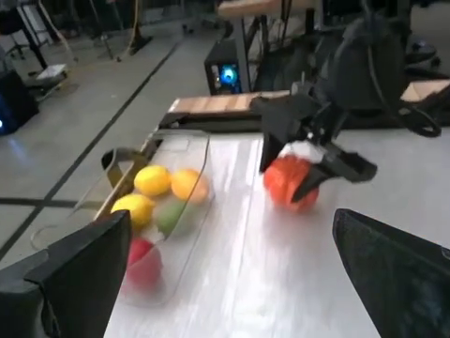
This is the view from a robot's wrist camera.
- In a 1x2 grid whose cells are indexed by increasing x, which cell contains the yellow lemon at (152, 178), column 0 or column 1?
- Column 0
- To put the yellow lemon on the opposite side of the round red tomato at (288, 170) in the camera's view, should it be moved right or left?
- Right
